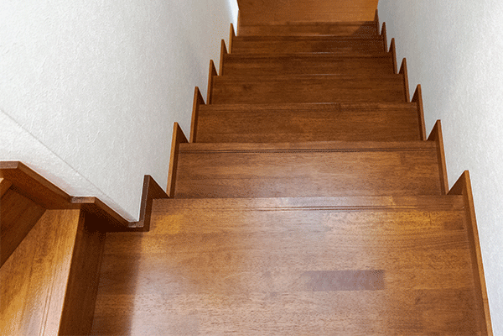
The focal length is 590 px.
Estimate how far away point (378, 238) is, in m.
1.394
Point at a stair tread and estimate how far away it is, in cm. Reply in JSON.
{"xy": [315, 202], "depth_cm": 143.2}
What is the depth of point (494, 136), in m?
1.264
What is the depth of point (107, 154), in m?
1.251
